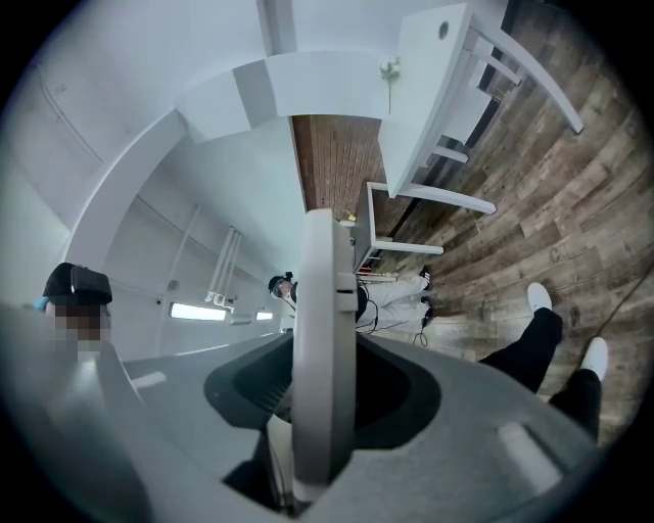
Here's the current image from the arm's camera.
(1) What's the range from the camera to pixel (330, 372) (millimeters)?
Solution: 65 mm.
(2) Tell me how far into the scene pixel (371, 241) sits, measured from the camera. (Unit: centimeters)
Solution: 115.9 cm.
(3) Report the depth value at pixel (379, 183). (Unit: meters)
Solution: 1.406 m.
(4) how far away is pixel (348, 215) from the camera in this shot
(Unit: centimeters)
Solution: 187.6 cm.
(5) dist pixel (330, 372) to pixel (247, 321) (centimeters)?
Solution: 341.3 cm.
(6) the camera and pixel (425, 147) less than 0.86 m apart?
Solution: Yes.
